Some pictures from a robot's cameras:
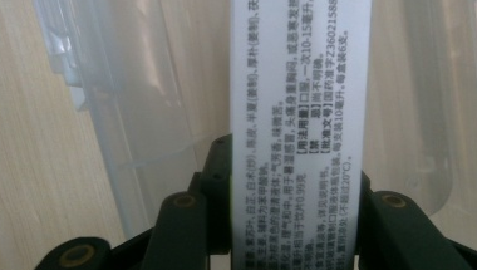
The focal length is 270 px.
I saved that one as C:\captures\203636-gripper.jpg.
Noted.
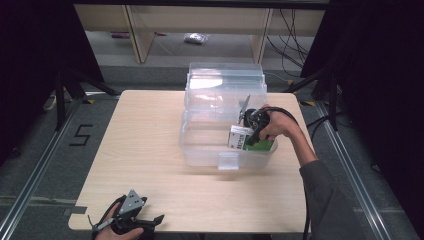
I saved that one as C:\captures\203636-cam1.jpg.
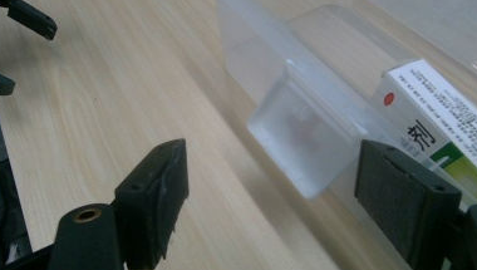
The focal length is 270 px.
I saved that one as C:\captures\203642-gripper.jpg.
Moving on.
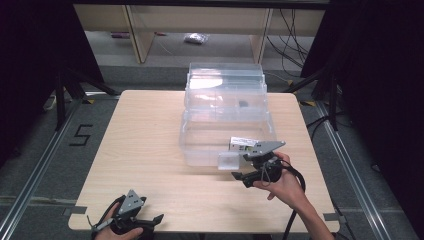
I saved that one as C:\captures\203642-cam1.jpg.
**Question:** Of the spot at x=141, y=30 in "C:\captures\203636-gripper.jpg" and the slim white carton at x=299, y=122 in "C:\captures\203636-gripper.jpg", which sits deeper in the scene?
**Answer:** the spot at x=141, y=30 in "C:\captures\203636-gripper.jpg"

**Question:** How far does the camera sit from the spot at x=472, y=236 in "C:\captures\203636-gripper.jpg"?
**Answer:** around 203mm

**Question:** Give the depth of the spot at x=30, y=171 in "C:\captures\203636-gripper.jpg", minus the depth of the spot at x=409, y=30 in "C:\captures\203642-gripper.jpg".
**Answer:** -111mm

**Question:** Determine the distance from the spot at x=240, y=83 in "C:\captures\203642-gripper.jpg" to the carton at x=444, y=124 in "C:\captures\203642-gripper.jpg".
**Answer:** around 179mm

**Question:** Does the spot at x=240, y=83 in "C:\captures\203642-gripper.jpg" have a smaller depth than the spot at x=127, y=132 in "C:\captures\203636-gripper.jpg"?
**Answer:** no

